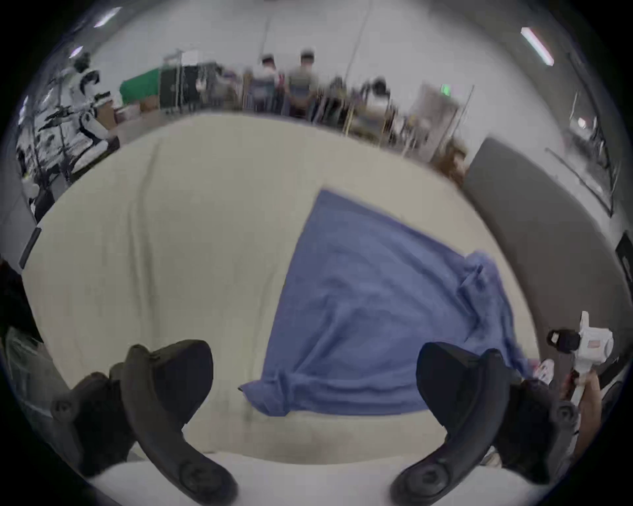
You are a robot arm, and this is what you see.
Looking at this photo, is the spot at pixel x=250, y=219 or the spot at pixel x=233, y=110 farther from where the picture was taken?
(A) the spot at pixel x=233, y=110
(B) the spot at pixel x=250, y=219
A
From where the camera sits, does the spot at pixel x=369, y=108 lie nearer than the spot at pixel x=438, y=267?
(A) Yes
(B) No
B
What's the z-distance of the spot at pixel x=184, y=141 from the camera?
(A) 687 mm
(B) 972 mm
(C) 485 mm
(D) 1376 mm
A
The spot at pixel x=193, y=255 or the spot at pixel x=418, y=296, which one's closer?
(A) the spot at pixel x=193, y=255
(B) the spot at pixel x=418, y=296
A
Calculate the distance from the spot at pixel x=250, y=219 to the spot at pixel x=184, y=141.
(A) 786 mm
(B) 510 mm
(C) 1211 mm
A
Tell me the distance between the spot at pixel x=233, y=110 and the spot at pixel x=418, y=296.
(A) 2374 mm
(B) 4594 mm
(C) 1226 mm
B
distance from the spot at pixel x=438, y=267 to the spot at pixel x=193, y=255?
(A) 1115 mm
(B) 599 mm
B
